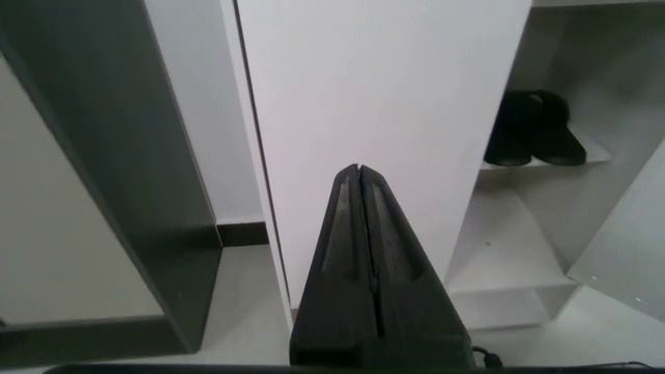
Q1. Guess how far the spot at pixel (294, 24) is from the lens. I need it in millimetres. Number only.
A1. 265

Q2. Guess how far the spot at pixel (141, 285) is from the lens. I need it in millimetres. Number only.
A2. 455

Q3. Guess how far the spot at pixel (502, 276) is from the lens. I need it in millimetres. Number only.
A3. 547

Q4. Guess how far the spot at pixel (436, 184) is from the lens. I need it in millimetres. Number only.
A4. 382

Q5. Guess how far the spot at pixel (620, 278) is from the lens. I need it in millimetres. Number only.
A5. 486

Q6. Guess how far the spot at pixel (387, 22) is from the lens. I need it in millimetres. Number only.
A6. 271

